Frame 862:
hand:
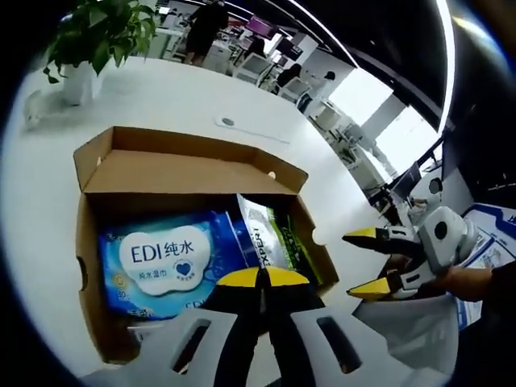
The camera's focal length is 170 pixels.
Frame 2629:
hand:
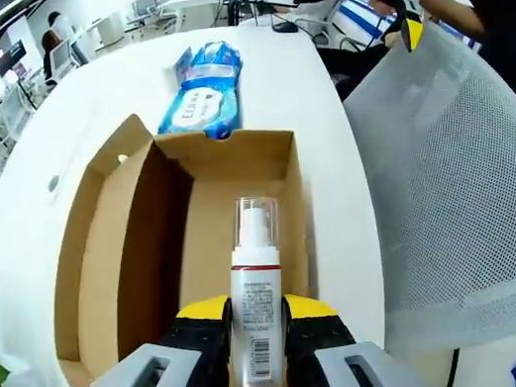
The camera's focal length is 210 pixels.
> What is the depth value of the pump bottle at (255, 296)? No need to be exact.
101 millimetres
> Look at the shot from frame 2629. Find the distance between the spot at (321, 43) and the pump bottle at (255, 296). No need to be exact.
1752 millimetres
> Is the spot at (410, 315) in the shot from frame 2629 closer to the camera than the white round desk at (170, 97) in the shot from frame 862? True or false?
true
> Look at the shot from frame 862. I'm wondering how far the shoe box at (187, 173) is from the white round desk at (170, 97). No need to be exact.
374 millimetres
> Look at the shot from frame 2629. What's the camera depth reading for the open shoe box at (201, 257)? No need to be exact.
234 millimetres
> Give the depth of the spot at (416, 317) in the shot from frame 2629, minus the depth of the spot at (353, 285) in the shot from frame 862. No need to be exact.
-178 millimetres
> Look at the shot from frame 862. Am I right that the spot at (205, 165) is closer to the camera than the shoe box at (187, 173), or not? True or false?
false
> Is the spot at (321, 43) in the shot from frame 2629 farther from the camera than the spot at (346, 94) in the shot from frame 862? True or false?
false
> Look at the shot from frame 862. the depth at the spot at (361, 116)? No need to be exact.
4234 millimetres
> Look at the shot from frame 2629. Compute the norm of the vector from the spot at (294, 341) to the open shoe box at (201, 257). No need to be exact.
188 millimetres
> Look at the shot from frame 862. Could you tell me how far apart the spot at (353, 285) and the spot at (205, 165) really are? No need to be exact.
431 millimetres
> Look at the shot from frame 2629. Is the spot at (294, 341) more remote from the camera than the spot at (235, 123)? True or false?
false
